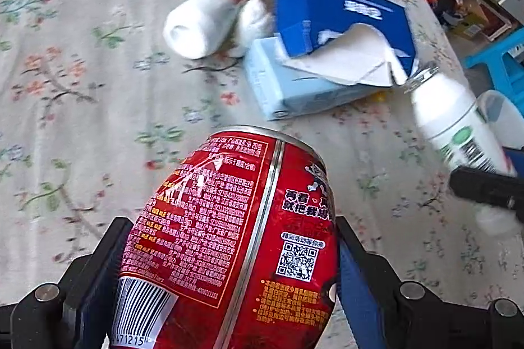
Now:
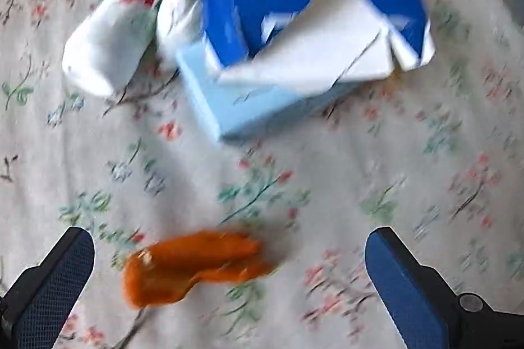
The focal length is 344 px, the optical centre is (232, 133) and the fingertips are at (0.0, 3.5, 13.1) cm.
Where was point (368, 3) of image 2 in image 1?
[383, 38]
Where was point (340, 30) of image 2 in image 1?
[361, 52]
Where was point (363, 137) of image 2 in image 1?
[358, 137]
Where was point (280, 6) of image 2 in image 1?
[331, 27]
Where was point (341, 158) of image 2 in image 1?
[344, 147]
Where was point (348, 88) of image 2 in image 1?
[357, 94]
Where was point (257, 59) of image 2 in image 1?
[310, 56]
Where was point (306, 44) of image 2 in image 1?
[339, 55]
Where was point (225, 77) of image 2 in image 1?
[288, 63]
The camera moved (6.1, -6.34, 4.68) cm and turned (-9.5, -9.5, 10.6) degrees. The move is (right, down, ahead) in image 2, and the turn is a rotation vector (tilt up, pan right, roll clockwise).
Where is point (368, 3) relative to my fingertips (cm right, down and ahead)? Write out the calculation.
Match in image 1: (383, 38)
Lens distortion: too large to triangulate
Depth by eye ≈ 13.6 cm
Right of the camera ≈ 6.0 cm
Down from the camera ≈ -5.8 cm
From the fingertips = (right, down, depth) - fingertips = (6.0, -5.8, 13.6) - (0.0, 3.5, 13.1) = (6.0, -9.3, 0.5) cm
Between the fingers? no
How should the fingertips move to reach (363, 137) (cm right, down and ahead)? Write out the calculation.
Match in image 1: (358, 137)
Lens distortion: small
With the camera's turn undone = (358, 137) rotated by (9.5, 9.5, -10.6) degrees = (423, 46)
Disparity in y = 46 - 137 = -91 px
Pixels from centre = 46 - 133 = -87 px
Depth = (focal length * move down - pixels from centre * move ahead) / disparity = (344 * (-6.34) - (-87) * 4.68) / (-91) = (-2180.96 - (-407.16)) / (-91) = -1773.8 / (-91) = 19.5 cm
Right of the camera ≈ 7.8 cm
Down from the camera ≈ 0.3 cm
From the fingertips = (right, down, depth) - fingertips = (7.8, 0.3, 19.5) - (0.0, 3.5, 13.1) = (7.8, -3.2, 6.4) cm
Between the fingers? no
